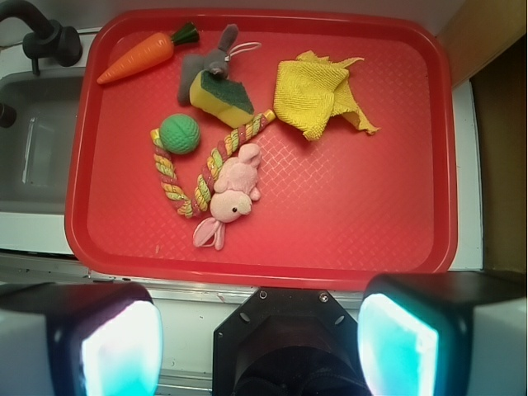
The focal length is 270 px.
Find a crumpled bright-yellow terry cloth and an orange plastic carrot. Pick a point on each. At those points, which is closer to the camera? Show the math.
Crumpled bright-yellow terry cloth: pixel (312, 98), depth ≈ 26.4 cm
Orange plastic carrot: pixel (137, 57), depth ≈ 29.1 cm
Depths: 26.4 < 29.1
Closer to the camera: crumpled bright-yellow terry cloth
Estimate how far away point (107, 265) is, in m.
0.273
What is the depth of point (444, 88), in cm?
27.8
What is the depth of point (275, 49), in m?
0.301
